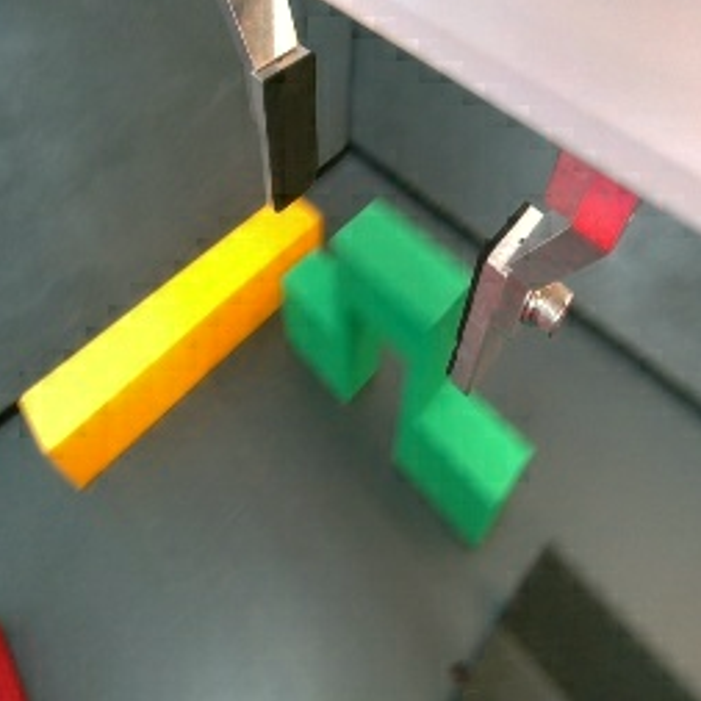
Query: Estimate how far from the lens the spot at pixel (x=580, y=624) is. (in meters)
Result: 0.193 meters
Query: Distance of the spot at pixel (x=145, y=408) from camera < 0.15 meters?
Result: no
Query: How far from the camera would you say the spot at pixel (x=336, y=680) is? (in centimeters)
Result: 20.7 centimeters
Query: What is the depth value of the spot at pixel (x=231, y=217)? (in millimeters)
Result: 345 millimeters
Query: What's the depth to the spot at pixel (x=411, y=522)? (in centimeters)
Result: 24.6 centimeters
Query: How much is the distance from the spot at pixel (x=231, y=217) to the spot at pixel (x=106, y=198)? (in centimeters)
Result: 8.9 centimeters
